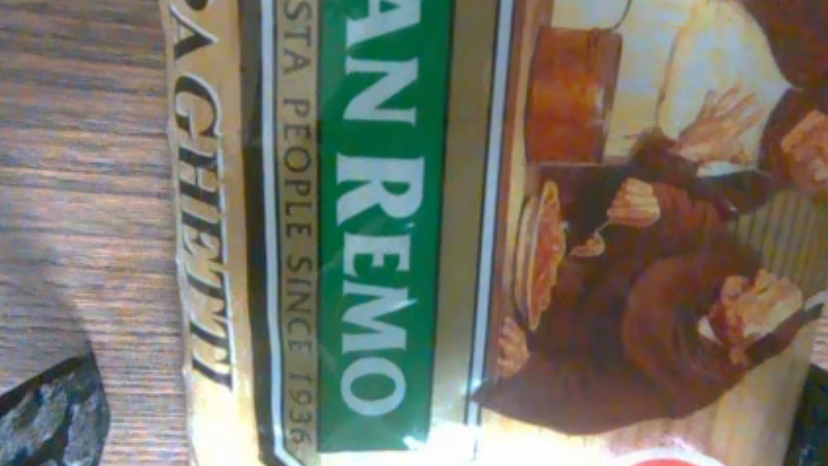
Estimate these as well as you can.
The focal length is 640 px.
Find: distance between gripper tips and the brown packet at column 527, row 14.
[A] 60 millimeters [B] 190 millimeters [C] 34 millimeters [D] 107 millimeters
A
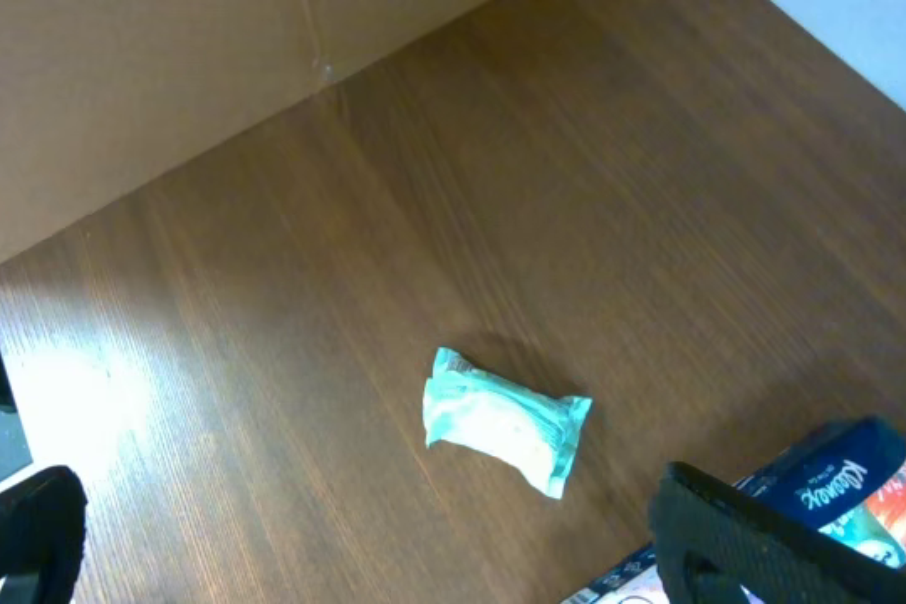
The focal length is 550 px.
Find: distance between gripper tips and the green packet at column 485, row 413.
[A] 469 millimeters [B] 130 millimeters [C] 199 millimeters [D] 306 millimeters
D
